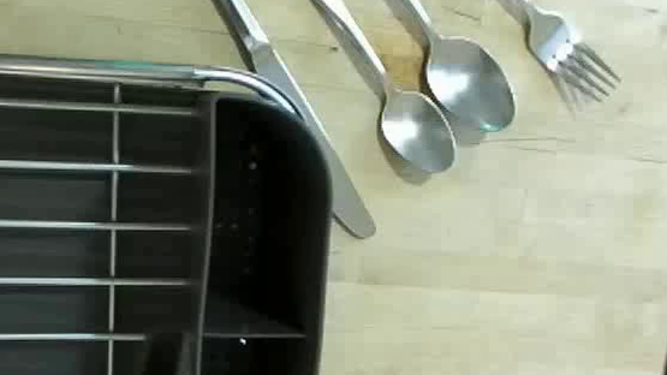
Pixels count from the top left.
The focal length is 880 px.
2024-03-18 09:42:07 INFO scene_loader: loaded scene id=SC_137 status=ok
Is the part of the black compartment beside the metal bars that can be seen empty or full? The visible part of the compartment looks empty.
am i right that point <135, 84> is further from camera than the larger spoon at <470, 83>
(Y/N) N
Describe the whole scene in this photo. Several pieces of metal cutlery lie on a light wooden surface, with their handles running off the top of the view. On the left is part of a dark rack with metal bars and a black compartment along its side.
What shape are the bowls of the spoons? Rounded ovals
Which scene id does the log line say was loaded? SC_137
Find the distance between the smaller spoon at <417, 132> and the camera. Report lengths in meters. 0.543 m
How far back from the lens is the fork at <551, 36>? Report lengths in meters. 0.560 m
